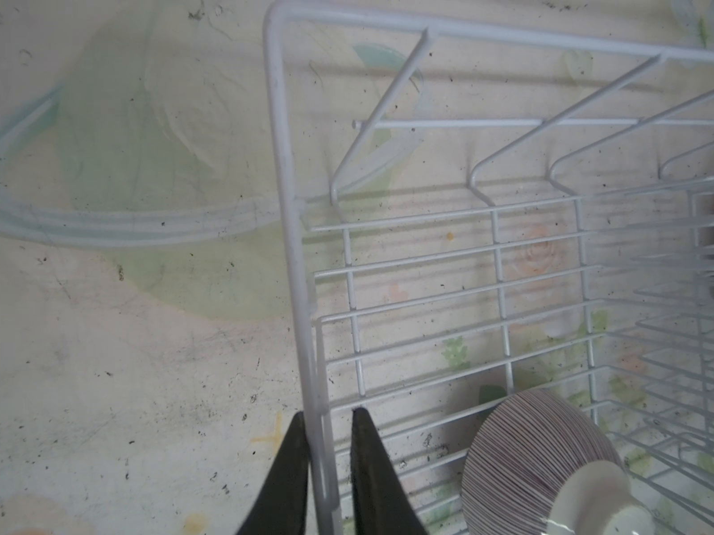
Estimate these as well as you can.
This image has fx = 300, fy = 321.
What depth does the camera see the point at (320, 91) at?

7.7 inches.

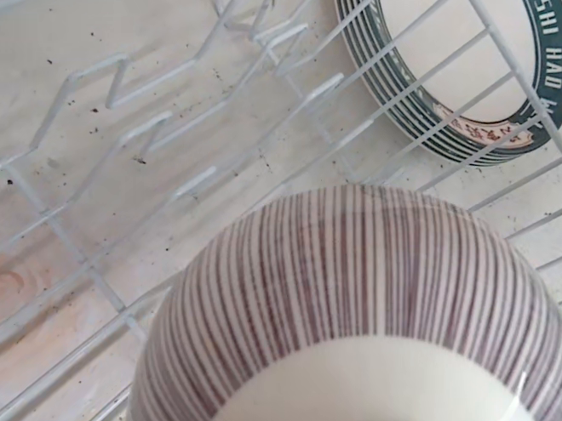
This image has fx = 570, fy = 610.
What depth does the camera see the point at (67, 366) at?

10.8 inches.

